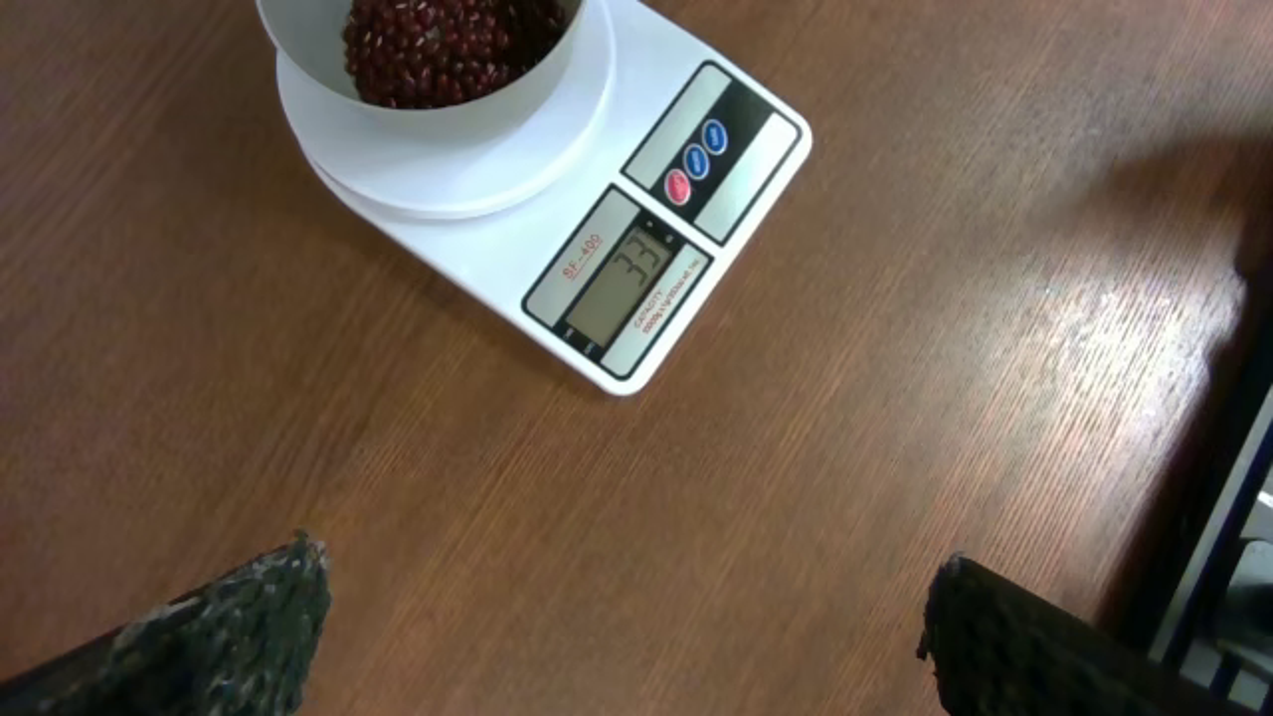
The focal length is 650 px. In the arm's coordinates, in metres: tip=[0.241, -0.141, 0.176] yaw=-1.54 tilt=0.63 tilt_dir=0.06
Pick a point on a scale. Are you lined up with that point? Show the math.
Scale: pixel (581, 209)
Going straight down, the gripper lands at: (644, 513)
Offset right in the image ≈ -0.027 m
Offset up in the image ≈ 0.129 m
Image right, in the arm's axes = (cos(yaw), sin(yaw)) = (cos(-1.54), sin(-1.54)) = (0.031, -1.000)
Image up, in the arm's axes = (-sin(yaw), cos(yaw)) = (1.000, 0.031)
Move = offset right × image right + offset up × image up = -0.027 × (0.031, -1.000) + 0.129 × (1.000, 0.031) = (0.128, 0.031) m
New position = tip + move = (0.241, -0.141) + (0.128, 0.031) = (0.369, -0.110) m
Distance to move = √(0.128² + 0.031²) = 0.132 m
Lined up (within 0.02 m)? 0.132 ≥ 0.02, so no
